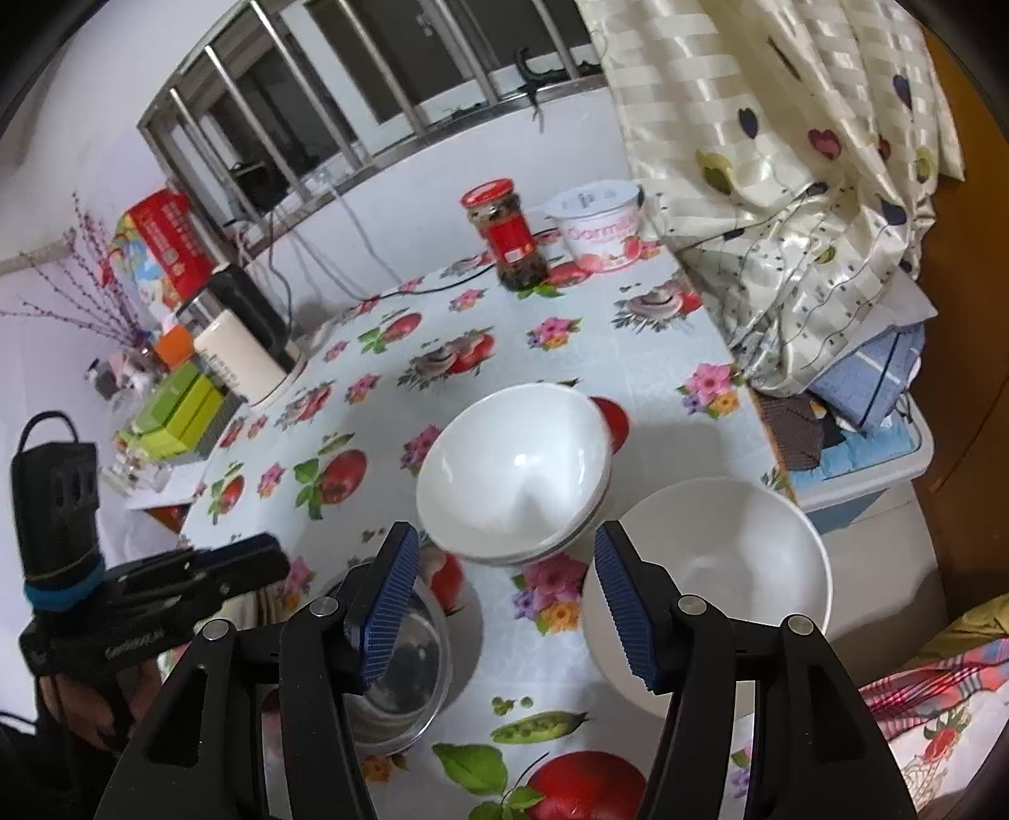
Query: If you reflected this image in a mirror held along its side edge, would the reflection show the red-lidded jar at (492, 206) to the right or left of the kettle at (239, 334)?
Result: Left.
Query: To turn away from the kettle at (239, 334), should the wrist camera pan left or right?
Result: Right.
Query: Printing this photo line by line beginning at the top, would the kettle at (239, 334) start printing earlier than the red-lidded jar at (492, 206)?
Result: No.
